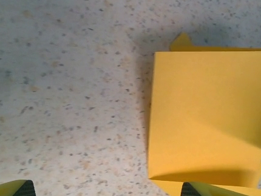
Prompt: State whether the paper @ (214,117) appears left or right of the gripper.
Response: That's right.

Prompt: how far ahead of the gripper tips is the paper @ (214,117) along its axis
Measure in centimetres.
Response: 7.9 cm in the pointing direction.

